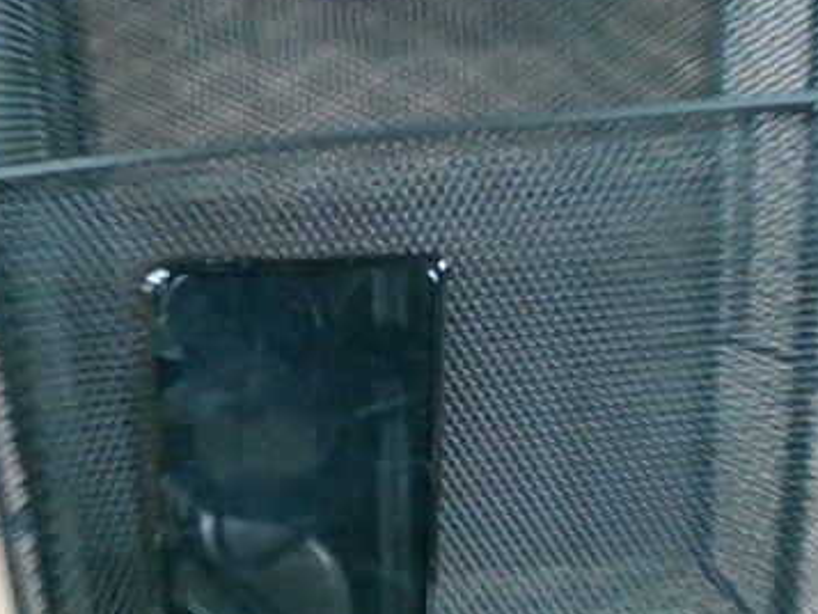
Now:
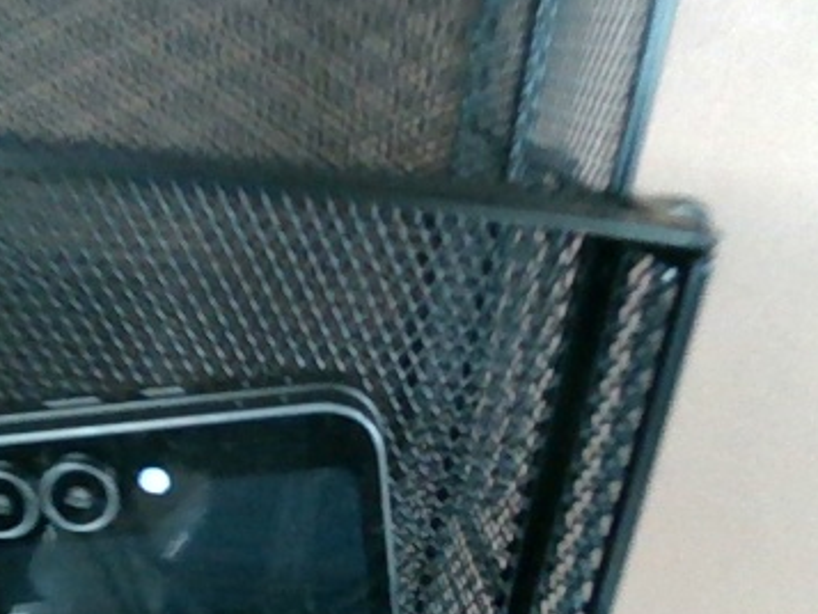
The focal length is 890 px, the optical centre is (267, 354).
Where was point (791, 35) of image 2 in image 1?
out of view
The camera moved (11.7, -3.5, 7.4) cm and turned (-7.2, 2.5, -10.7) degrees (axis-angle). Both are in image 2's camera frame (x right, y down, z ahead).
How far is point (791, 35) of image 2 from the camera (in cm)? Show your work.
Same point in image 1: out of view, so can't triangulate
Depth by eye ≈ 25.0 cm
